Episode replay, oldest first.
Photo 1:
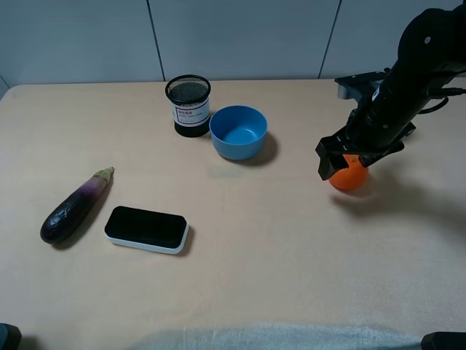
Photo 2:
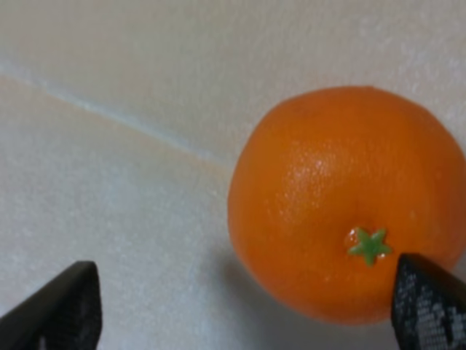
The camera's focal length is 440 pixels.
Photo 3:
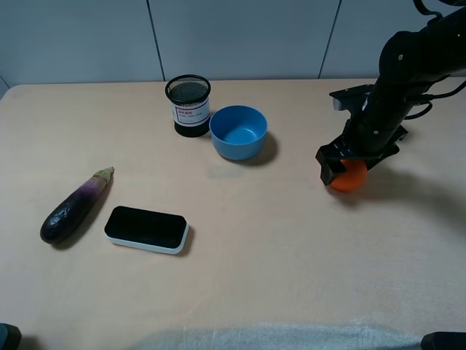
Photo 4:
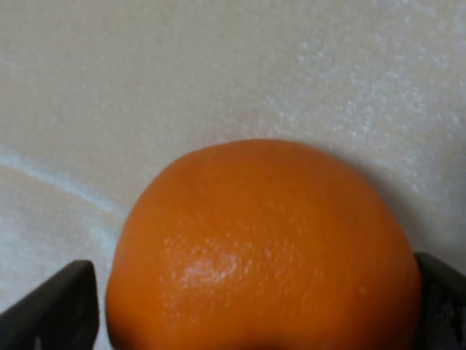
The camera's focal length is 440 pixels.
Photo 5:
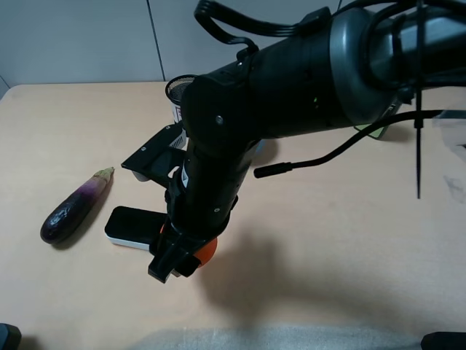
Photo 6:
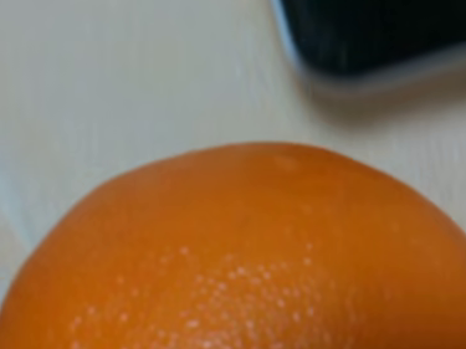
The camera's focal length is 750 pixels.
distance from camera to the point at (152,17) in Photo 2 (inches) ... 6
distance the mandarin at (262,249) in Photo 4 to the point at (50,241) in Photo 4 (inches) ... 3
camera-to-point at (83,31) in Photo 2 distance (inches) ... 6
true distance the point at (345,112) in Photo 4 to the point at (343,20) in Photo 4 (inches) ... 1
